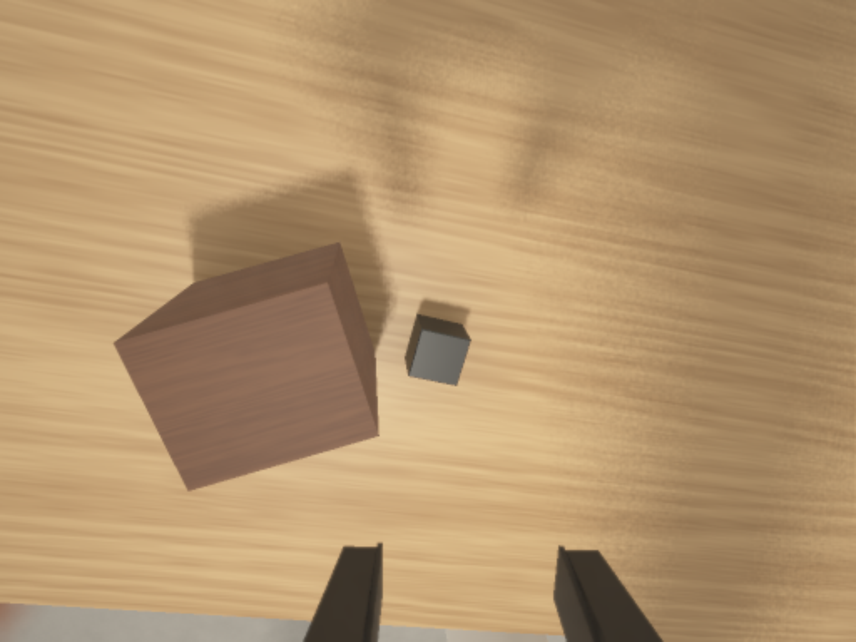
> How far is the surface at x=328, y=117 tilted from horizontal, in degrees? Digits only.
0
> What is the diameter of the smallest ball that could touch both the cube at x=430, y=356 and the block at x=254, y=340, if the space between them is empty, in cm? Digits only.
1.4
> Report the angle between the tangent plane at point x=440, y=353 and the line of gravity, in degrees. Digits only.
90
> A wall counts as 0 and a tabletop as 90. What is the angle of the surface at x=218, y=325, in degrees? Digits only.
89
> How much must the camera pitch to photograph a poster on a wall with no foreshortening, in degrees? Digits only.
71
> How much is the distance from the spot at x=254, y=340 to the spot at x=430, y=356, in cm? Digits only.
8.6
